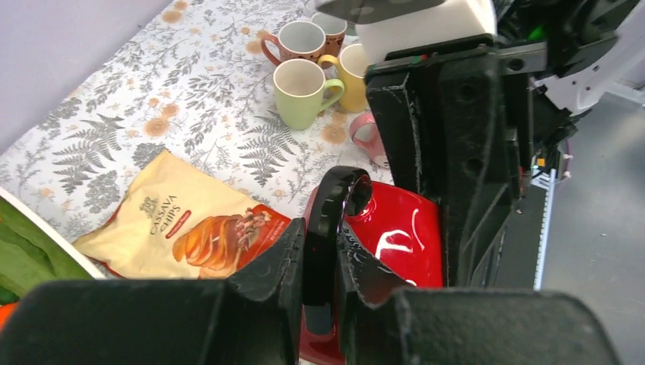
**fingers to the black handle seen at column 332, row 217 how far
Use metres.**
0.023 m.

